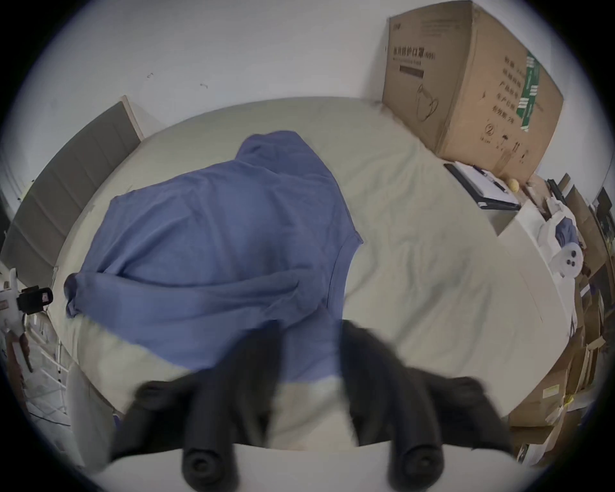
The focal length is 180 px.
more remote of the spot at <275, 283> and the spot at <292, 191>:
spot at <292, 191>
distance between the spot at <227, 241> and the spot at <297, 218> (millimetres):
104
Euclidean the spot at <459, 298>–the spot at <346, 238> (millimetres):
180
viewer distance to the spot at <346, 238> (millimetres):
238
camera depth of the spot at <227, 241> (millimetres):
242
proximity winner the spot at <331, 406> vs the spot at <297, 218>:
spot at <331, 406>
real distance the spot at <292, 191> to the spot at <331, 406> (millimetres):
288
